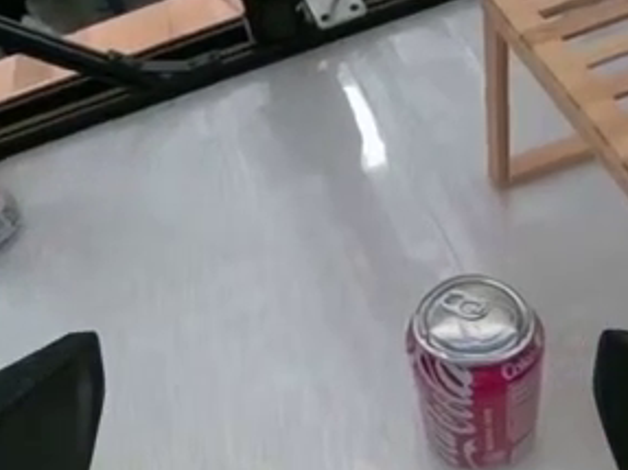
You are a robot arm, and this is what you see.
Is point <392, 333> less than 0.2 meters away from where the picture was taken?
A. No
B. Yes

A

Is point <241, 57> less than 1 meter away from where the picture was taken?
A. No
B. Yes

B

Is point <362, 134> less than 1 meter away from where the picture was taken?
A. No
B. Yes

B

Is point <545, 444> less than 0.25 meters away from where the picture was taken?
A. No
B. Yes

A

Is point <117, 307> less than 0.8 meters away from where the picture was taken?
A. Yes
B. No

A

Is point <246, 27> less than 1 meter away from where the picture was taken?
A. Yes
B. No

A

